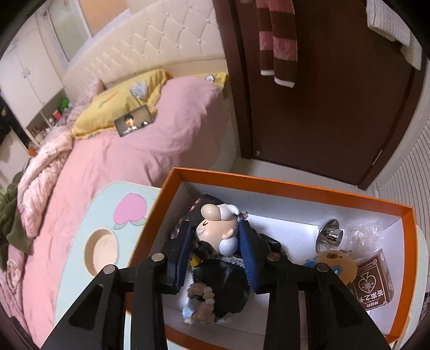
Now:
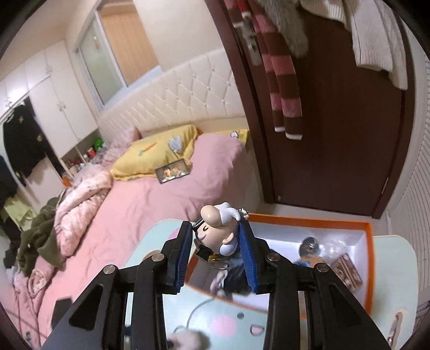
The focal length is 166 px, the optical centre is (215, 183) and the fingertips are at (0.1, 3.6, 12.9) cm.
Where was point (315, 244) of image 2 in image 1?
[339, 232]
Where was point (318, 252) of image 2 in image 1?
[342, 245]
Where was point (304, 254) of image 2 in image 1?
[324, 247]
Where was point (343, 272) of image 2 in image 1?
[377, 279]
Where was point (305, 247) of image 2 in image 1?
[326, 235]
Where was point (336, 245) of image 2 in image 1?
[368, 236]
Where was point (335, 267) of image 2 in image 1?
[364, 269]
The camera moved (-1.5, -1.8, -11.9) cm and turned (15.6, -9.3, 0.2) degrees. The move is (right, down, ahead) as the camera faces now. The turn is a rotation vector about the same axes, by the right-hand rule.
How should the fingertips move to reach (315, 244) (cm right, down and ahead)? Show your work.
In image 1: (339, 232)
Lens distortion: significant, but it mostly cancels in the depth
Corrected for the turn = (339, 232) rotated by (-15.6, 9.3, -0.2) degrees = (412, 301)
Disparity in x = 412 - 315 = 97 px
Pixels from centre = 412 - 215 = 197 px
Depth = (focal length · move right - pixels from centre · move ahead) / disparity = (166 · (-1.5) - 197 · (-11.9)) / 97 = (-249 - (-2344.3)) / 97 = 2095.3 / 97 = 21.6 cm
Right of the camera ≈ 16.0 cm
Down from the camera ≈ 9.7 cm
Offset = (right, down, depth) - fingertips = (16.0, 9.7, 21.6) - (0.1, 3.6, 12.9) = (15.9, 6.1, 8.7) cm
Between the fingers? no
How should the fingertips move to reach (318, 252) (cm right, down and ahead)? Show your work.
In image 1: (342, 245)
Lens distortion: too large to triangulate
Depth ≈ 19.9 cm
Right of the camera ≈ 15.6 cm
Down from the camera ≈ 10.5 cm
Offset = (right, down, depth) - fingertips = (15.6, 10.5, 19.9) - (0.1, 3.6, 12.9) = (15.5, 6.9, 7.0) cm
Between the fingers? no
